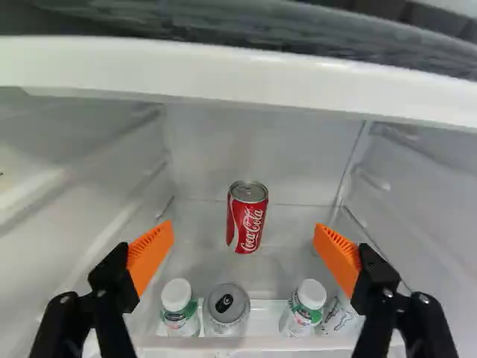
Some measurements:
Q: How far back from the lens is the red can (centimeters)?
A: 25.7 centimeters
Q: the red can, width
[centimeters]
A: 5.8 centimeters
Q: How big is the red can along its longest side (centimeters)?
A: 11.1 centimeters
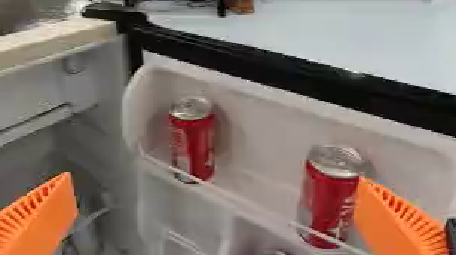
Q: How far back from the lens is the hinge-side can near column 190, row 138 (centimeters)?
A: 42.4 centimeters
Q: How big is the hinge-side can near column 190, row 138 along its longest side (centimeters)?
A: 9.5 centimeters
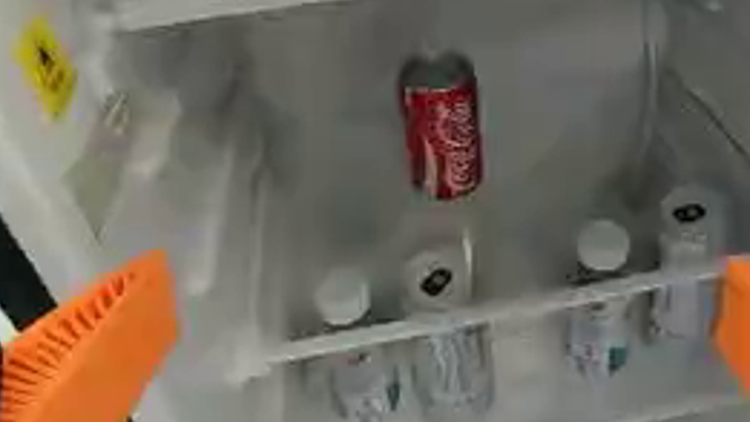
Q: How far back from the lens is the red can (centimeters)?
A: 51.8 centimeters
